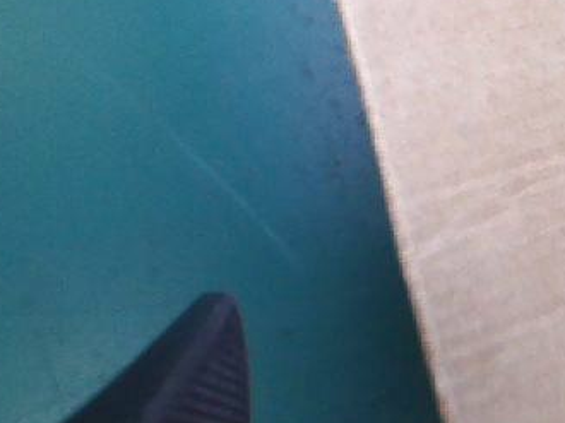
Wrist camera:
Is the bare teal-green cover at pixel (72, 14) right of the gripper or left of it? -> left
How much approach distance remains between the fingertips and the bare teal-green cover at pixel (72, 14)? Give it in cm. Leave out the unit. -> 16.8
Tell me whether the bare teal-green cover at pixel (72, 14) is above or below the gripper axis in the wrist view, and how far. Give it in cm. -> up by 0.9
